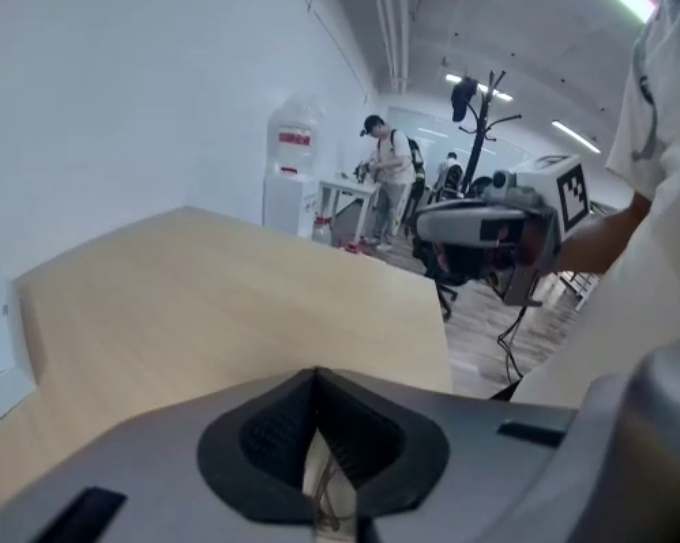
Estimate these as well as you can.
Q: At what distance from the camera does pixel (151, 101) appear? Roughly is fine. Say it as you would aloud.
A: Thirty-eight centimetres.
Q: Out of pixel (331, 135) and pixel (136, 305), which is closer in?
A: Pixel (136, 305).
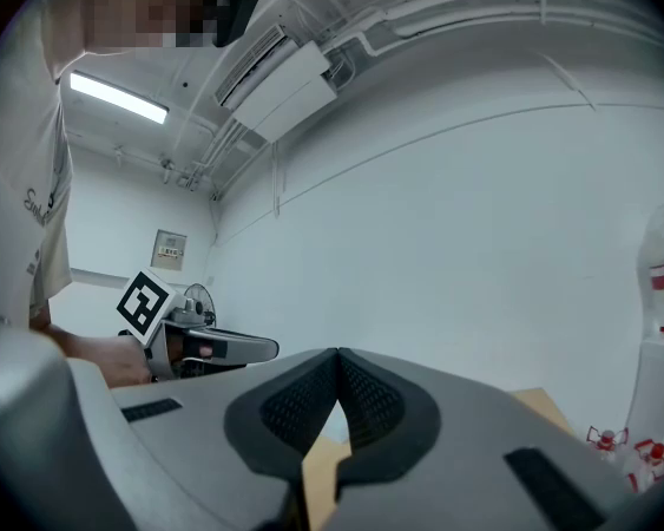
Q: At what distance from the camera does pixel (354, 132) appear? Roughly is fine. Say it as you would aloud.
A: One hundred twenty-three centimetres.
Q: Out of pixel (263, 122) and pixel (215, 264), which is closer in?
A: Pixel (263, 122).
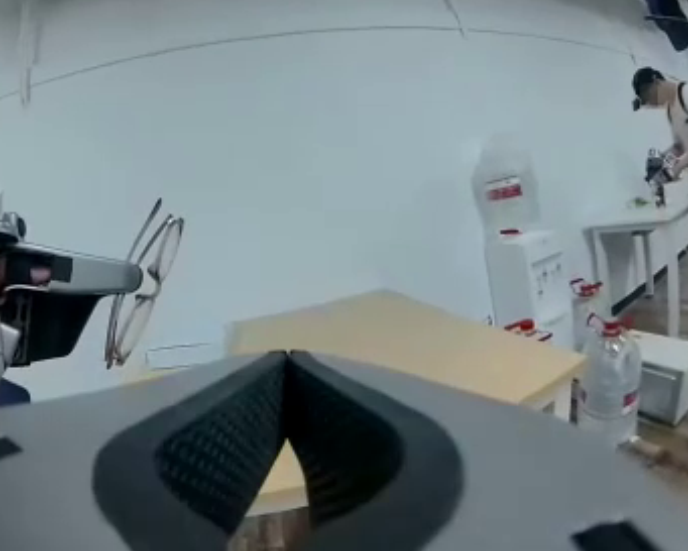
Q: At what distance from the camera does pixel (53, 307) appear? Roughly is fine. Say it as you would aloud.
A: Nineteen centimetres.
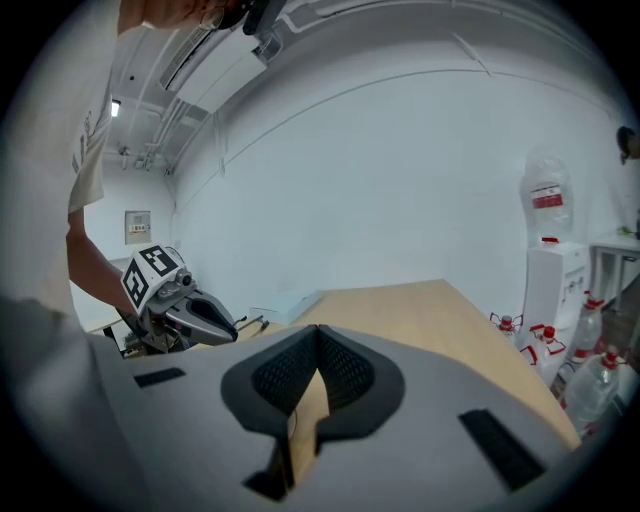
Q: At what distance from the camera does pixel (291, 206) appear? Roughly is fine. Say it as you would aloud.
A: One hundred five centimetres.
